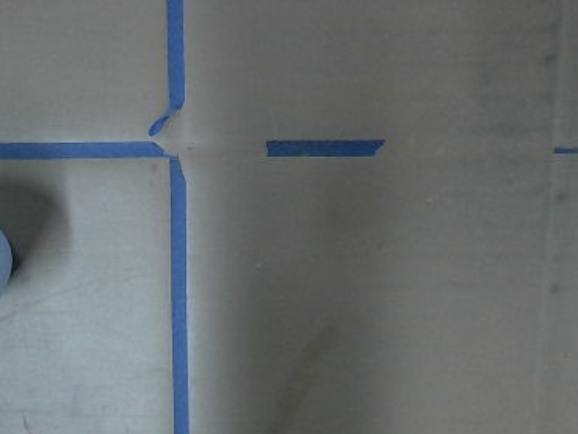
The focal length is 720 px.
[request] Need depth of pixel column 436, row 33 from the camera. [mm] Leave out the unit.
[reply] 463
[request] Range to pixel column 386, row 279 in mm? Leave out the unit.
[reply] 477
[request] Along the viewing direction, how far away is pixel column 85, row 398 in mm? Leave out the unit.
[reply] 468
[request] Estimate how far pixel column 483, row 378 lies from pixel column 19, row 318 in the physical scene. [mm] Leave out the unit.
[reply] 310
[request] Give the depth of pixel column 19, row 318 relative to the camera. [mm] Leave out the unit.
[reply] 459
